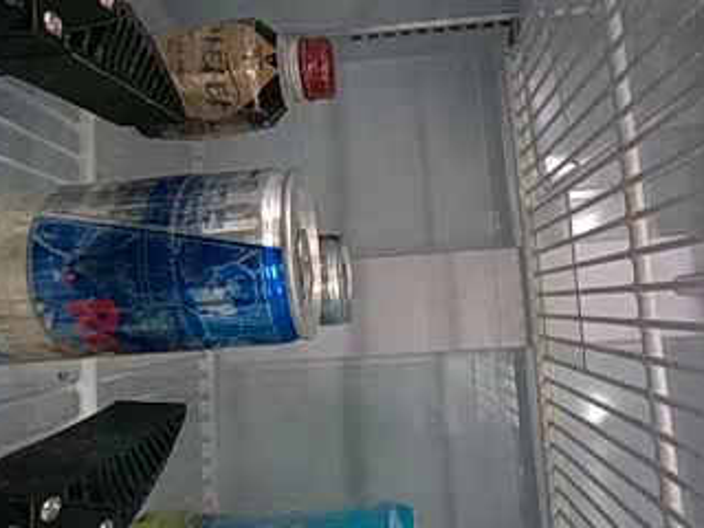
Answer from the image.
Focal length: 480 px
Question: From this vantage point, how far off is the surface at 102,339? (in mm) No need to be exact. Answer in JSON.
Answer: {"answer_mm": 129}

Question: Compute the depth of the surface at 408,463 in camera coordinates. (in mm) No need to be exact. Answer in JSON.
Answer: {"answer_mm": 416}

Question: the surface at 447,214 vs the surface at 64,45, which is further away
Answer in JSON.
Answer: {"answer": "surface at 447,214"}

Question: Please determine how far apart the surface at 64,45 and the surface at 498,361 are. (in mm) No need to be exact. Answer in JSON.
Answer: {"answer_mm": 385}

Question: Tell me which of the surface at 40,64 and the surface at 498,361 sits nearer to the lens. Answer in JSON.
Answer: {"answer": "surface at 40,64"}

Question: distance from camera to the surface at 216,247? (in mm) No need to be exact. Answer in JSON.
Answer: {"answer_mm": 118}

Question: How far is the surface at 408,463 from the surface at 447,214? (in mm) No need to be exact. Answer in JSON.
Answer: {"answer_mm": 222}

